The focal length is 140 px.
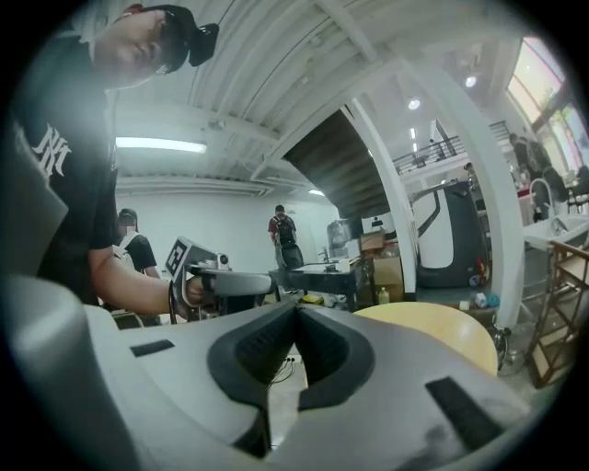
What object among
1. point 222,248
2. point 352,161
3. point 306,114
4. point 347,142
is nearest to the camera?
point 306,114

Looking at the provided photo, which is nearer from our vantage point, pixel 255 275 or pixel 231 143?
pixel 255 275

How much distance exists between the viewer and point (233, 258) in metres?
2.68

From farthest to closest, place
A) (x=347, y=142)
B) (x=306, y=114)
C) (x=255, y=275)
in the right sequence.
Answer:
(x=347, y=142) → (x=306, y=114) → (x=255, y=275)

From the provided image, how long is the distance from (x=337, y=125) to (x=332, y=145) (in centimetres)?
27.5

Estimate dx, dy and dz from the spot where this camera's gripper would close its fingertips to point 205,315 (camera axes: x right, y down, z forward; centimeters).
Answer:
(-13.3, 7.4, 7.0)

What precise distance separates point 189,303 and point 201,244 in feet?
8.50

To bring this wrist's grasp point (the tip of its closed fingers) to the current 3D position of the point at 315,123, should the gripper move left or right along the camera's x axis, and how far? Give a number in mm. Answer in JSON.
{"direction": "right", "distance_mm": 233}

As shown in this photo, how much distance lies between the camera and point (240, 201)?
118.13 inches

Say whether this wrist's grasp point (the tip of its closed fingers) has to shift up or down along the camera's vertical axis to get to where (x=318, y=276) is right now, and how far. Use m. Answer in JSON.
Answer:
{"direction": "down", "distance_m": 0.298}

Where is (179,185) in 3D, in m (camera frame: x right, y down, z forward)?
(-2.129, -0.885, 2.028)

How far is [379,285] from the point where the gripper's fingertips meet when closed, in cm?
153.7

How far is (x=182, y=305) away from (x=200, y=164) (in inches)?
101.94

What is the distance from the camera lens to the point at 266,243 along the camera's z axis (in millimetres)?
3373

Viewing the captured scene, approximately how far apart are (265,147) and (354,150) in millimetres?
1220

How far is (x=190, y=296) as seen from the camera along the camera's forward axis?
176 millimetres

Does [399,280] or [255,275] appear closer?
[255,275]

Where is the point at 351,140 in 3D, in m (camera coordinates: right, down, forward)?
(0.666, -1.119, 1.414)

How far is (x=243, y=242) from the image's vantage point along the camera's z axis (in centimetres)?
291.3

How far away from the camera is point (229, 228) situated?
272.5 centimetres

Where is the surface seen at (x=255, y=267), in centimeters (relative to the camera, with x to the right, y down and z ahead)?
(-90.4, 76.2, 303.1)

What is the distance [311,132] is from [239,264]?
2.66 meters

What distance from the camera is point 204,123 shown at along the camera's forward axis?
120.9 cm

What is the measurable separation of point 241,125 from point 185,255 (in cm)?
185.2

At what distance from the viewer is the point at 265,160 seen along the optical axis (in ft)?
6.39

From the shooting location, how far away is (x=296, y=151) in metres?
1.74

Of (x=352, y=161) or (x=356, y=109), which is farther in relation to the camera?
(x=352, y=161)
